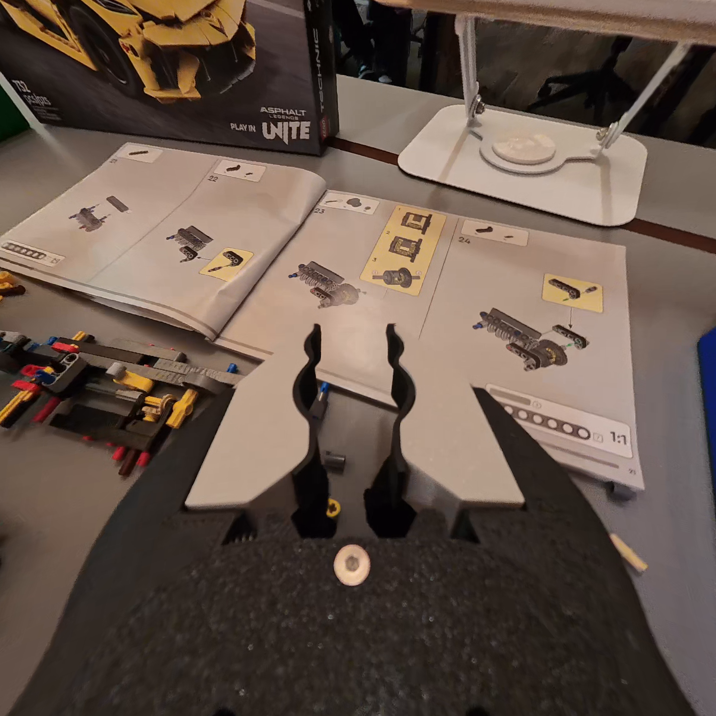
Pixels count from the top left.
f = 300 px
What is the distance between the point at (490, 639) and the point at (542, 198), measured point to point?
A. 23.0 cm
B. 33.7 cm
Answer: B
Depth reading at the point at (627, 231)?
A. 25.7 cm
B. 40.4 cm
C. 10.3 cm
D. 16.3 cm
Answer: A
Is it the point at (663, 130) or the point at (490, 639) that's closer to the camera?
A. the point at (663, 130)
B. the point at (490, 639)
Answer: B
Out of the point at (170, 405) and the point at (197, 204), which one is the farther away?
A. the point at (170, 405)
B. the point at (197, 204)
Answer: B
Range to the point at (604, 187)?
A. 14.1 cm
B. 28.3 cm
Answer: B
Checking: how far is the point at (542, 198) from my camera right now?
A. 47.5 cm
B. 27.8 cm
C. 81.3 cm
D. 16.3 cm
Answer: B
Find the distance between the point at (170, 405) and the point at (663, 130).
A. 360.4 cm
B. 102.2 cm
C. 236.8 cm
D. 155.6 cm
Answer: C
